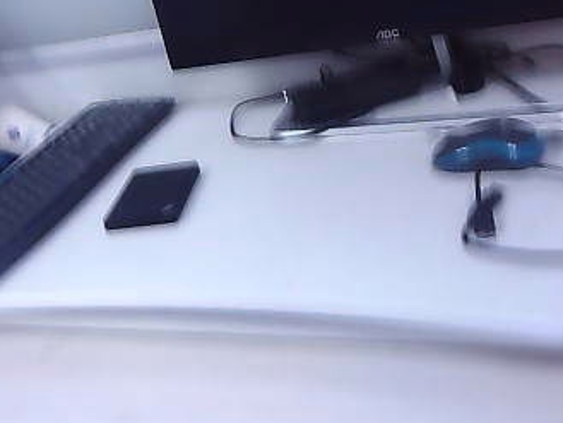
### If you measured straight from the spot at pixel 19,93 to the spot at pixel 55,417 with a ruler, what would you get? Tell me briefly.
Best guess: 66.2 cm.

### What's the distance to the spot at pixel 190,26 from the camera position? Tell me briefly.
Roughly 92.4 cm.

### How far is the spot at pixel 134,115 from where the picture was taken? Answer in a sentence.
It's roughly 103.1 cm from the lens.

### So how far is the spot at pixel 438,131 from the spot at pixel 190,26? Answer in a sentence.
It's about 31.5 cm.

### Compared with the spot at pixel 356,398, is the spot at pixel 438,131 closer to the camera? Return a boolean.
False

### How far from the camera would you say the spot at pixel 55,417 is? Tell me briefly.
Maybe 64.3 cm.

